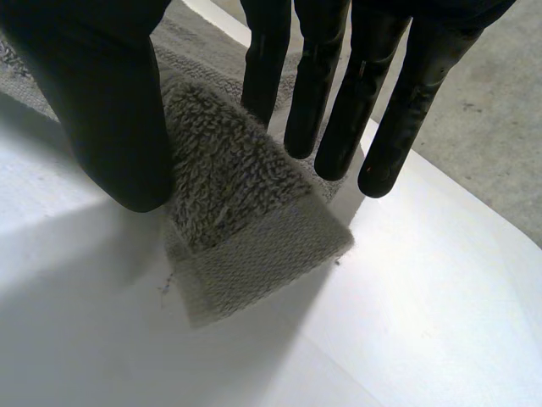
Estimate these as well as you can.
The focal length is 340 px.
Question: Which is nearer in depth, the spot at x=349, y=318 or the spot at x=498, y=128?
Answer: The spot at x=349, y=318.

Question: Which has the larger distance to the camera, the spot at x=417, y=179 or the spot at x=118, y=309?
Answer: The spot at x=417, y=179.

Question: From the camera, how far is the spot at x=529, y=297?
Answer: Approx. 0.302 m.

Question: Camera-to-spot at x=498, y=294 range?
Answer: Approx. 0.264 m.

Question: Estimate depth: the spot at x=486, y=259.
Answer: Approx. 0.315 m.

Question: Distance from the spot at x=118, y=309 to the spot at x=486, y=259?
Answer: Approx. 0.332 m.

